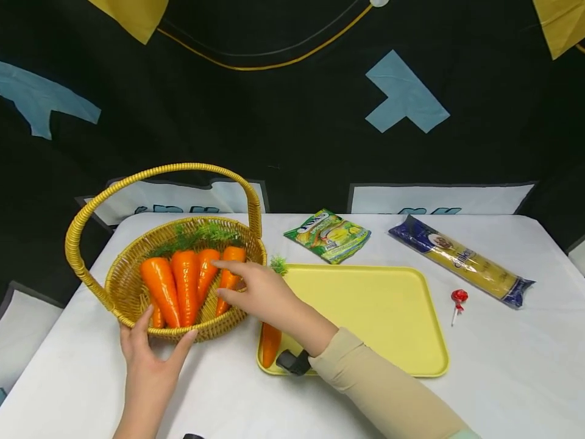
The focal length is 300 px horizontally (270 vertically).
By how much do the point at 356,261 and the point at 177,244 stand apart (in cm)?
35.5

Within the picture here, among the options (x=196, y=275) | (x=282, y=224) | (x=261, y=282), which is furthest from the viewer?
(x=282, y=224)

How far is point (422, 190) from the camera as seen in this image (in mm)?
675

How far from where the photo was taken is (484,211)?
688mm

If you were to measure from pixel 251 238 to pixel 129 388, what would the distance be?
0.293 metres

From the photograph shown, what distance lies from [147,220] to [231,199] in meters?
0.198

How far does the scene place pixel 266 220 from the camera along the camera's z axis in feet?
2.360

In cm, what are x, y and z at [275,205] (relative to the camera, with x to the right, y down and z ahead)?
(-3.8, -3.7, 71.2)

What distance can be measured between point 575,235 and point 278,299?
0.650 metres

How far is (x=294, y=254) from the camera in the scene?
2.054 feet

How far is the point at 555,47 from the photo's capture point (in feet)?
1.280

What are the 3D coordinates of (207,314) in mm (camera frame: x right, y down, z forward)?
(-142, 179, 520)

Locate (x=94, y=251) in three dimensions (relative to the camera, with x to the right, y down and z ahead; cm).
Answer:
(-39.8, 7.2, 64.5)

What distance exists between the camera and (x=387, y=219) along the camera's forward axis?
2.254 ft

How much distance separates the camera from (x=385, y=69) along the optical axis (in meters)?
0.439

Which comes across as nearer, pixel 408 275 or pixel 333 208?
pixel 408 275

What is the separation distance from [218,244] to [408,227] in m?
0.410

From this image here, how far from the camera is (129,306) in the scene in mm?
517

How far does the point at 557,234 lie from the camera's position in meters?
0.605

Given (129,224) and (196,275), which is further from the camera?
(129,224)

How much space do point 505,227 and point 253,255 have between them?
590 millimetres

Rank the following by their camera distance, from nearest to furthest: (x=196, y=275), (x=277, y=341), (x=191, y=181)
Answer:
1. (x=277, y=341)
2. (x=196, y=275)
3. (x=191, y=181)

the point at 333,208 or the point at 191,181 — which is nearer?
the point at 191,181
